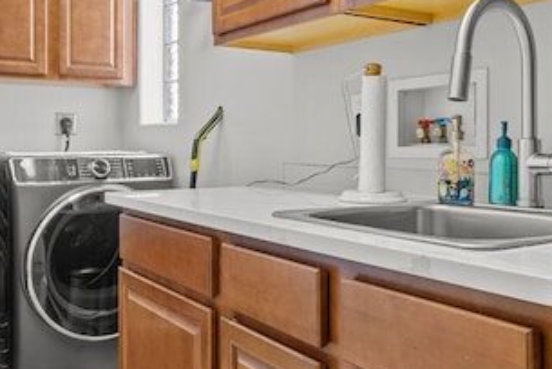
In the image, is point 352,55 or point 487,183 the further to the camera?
point 352,55

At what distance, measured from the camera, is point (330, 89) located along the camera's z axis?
6.86ft

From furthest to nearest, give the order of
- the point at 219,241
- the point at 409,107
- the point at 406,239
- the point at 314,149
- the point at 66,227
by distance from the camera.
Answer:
the point at 66,227, the point at 314,149, the point at 409,107, the point at 219,241, the point at 406,239

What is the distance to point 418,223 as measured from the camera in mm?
1553

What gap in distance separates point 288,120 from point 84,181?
965 mm

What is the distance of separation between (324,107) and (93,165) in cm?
114

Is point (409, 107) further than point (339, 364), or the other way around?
point (409, 107)

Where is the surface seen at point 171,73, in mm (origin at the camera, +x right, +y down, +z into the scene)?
(-535, -569, 3343)

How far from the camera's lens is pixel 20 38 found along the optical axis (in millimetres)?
3006

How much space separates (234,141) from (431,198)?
3.50 ft

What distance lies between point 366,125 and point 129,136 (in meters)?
2.13

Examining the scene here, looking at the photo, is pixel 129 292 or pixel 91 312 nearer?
pixel 129 292

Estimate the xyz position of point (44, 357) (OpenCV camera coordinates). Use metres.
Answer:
(-0.93, 0.69, 2.68)

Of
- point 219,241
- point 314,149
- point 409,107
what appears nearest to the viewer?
point 219,241

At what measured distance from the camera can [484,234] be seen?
143 cm

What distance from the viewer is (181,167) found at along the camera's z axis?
9.81 feet

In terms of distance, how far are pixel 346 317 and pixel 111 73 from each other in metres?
2.51

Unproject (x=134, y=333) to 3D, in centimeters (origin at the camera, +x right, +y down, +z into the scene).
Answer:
(-38, 40, 180)

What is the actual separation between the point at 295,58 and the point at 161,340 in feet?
3.46

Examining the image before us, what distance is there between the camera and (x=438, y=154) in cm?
171

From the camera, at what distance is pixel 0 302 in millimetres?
2736

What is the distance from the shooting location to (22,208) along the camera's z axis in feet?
8.53

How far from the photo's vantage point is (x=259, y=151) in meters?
2.45
